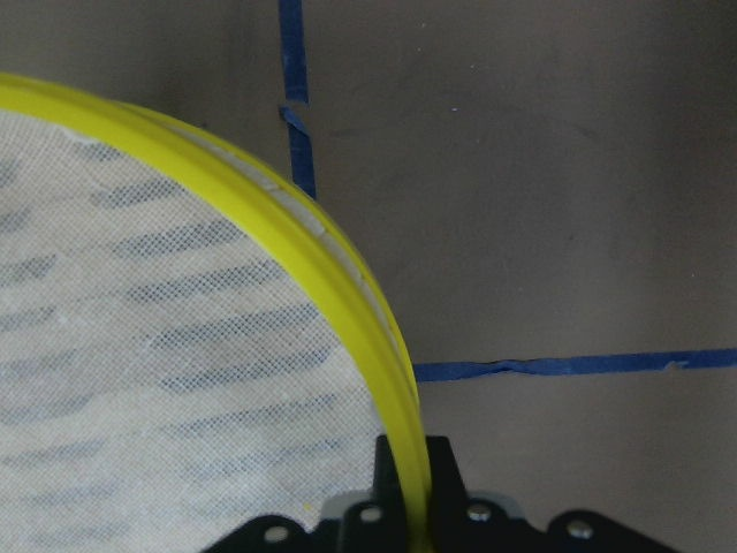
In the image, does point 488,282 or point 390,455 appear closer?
point 390,455

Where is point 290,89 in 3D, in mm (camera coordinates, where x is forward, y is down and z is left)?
(240, -84, 36)

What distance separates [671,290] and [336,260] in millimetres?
211

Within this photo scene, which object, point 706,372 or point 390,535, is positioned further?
point 706,372

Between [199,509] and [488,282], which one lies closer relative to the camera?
[199,509]

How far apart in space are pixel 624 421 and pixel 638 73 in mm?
172

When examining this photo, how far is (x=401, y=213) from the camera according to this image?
0.833 ft

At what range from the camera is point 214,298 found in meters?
0.146

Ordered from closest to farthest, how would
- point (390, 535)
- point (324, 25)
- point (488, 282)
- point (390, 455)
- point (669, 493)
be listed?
point (390, 535)
point (390, 455)
point (324, 25)
point (488, 282)
point (669, 493)

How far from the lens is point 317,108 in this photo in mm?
242

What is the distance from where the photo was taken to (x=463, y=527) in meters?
0.109

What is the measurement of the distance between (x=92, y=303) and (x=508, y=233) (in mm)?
181

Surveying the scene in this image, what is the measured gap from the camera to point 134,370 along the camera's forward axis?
152 mm

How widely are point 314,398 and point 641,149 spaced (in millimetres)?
193

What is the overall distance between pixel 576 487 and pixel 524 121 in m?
0.196

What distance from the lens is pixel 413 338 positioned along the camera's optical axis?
26.9cm

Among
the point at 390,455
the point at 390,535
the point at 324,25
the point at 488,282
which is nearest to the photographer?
the point at 390,535

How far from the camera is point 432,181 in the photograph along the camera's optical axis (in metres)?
0.250

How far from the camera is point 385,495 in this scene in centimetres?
12.3

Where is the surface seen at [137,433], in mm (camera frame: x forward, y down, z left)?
(157, 46, 68)

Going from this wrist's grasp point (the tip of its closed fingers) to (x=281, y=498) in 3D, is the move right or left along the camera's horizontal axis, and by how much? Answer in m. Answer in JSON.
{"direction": "left", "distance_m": 0.038}

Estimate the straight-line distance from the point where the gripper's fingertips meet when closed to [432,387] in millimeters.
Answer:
118

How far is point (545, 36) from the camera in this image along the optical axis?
0.235 meters

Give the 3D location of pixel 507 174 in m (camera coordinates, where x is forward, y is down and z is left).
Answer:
(0.249, -0.047, -0.063)

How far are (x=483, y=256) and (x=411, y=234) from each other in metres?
0.036

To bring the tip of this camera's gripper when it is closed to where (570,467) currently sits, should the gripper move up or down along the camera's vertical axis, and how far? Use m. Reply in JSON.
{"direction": "down", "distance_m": 0.045}

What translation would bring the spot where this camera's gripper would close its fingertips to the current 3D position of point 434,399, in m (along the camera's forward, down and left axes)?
(0.117, 0.006, -0.021)
